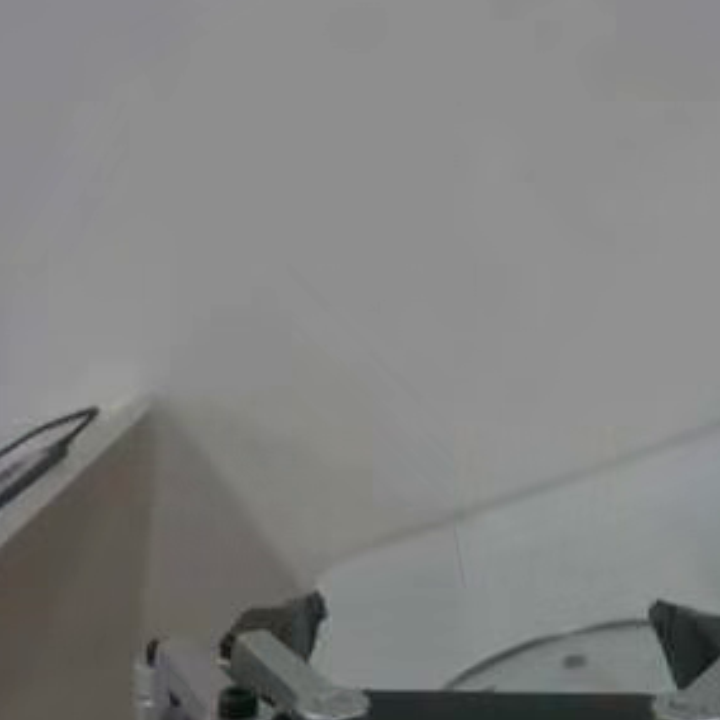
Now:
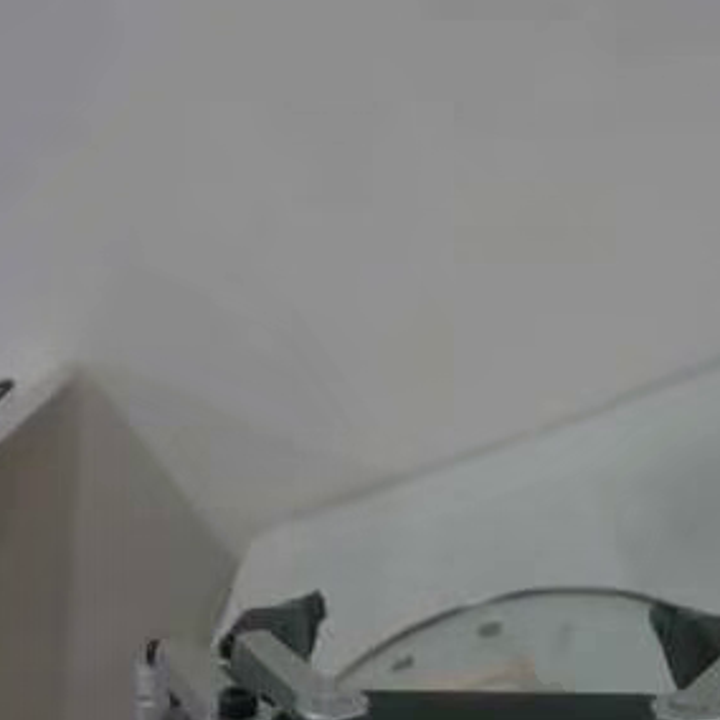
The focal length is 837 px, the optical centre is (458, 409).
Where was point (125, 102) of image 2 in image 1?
[212, 139]
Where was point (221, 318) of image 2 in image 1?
[299, 347]
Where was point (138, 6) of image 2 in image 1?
[227, 47]
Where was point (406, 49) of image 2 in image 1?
[485, 84]
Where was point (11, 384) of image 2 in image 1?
[96, 411]
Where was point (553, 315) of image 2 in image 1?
[629, 345]
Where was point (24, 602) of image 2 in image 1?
[99, 627]
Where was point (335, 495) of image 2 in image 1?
[407, 525]
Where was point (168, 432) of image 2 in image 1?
[244, 460]
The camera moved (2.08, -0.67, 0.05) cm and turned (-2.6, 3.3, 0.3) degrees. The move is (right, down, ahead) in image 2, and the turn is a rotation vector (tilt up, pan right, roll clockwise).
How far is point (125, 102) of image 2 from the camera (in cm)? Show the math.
In image 1: (212, 139)
Lens distortion: small
With the camera's turn undone = (212, 139) rotated by (2.6, -3.3, -0.3) degrees = (153, 92)
Disparity in x = 153 − 125 = 28 px
Pixels from centre = 153 − 458 = -305 px
Depth = (focal length × move right − pixels from centre × move ahead) / disparity = (837 × 2.08 − (-305) × 0.05) / 28 = (1740.96 − (-15.25)) / 28 = 1756.21 / 28 = 62.7 cm
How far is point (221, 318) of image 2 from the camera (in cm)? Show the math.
In image 1: (299, 347)
Lens distortion: small
With the camera's turn undone = (299, 347) rotated by (2.6, -3.3, -0.3) degrees = (247, 309)
Disparity in x = 247 − 221 = 26 px
Pixels from centre = 247 − 458 = -211 px
Depth = (focal length × move right − pixels from centre × move ahead) / disparity = (837 × 2.08 − (-211) × 0.05) / 26 = (1740.96 − (-10.55)) / 26 = 1751.51 / 26 = 67.4 cm
